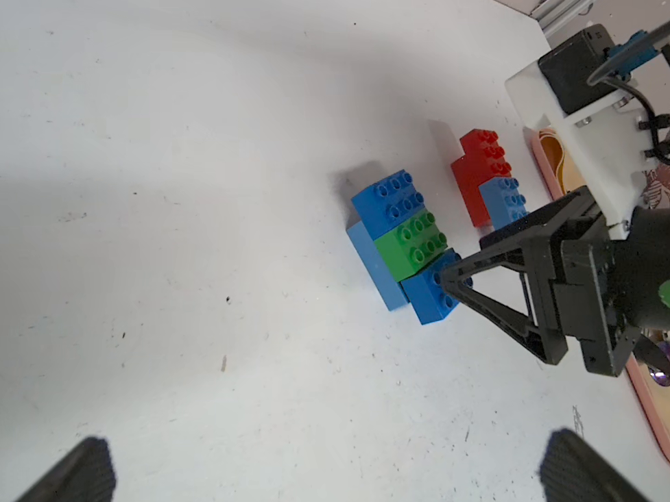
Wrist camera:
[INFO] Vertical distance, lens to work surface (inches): 9.6
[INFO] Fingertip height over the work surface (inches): 6.1
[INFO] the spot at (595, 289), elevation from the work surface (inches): 5.6
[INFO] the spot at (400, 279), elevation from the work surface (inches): 0.9
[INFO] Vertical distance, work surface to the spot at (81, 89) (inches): 0.0
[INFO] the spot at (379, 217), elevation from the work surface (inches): 1.3
